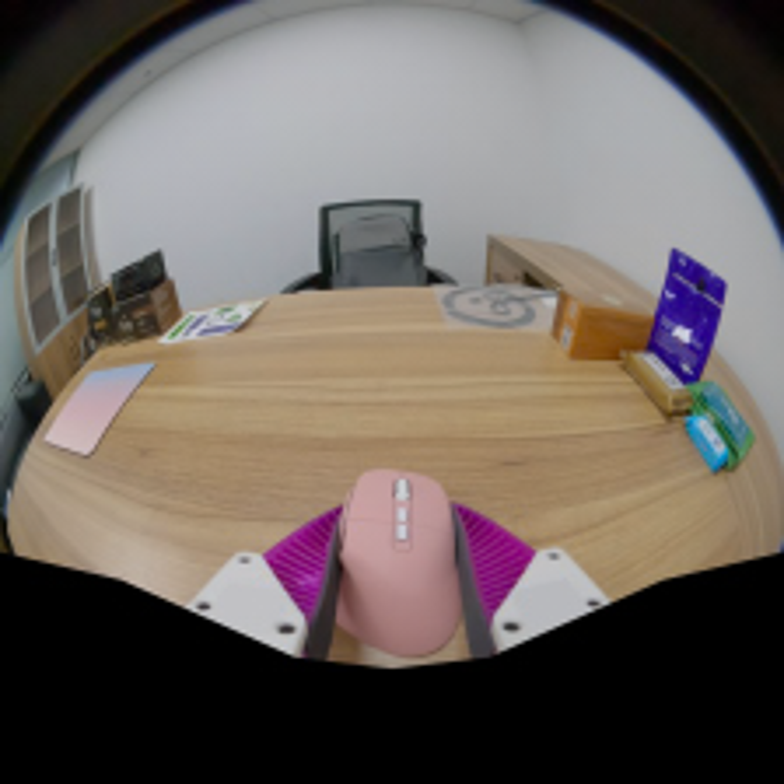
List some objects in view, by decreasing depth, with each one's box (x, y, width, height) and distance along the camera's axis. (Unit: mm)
- black office chair: [280, 200, 175, 94], 1040 mm
- brown cardboard box: [112, 280, 70, 60], 449 mm
- brown cardboard box: [553, 287, 101, 73], 325 mm

